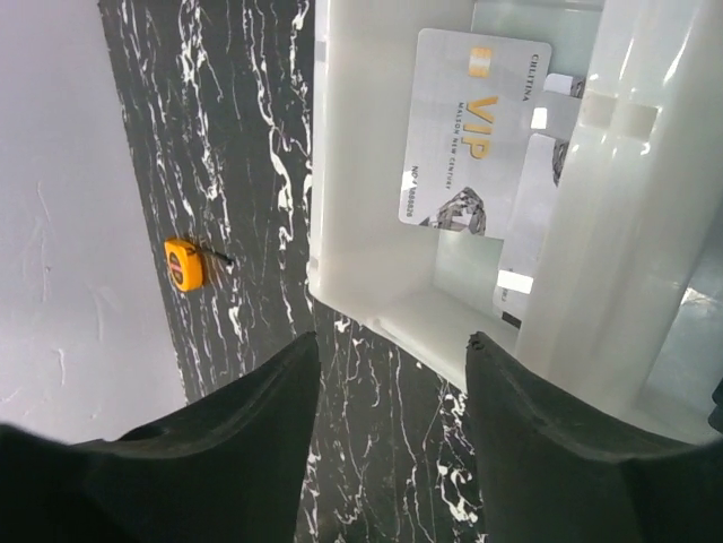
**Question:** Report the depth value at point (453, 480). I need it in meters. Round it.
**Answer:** approximately 0.31 m

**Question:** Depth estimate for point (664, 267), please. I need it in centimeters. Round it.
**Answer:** approximately 15 cm

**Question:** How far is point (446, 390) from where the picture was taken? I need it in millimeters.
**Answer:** approximately 297 mm

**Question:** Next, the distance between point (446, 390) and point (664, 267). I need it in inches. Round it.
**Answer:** approximately 7 in

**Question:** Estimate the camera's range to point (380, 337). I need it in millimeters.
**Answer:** approximately 337 mm

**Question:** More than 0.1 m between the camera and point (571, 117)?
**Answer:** yes

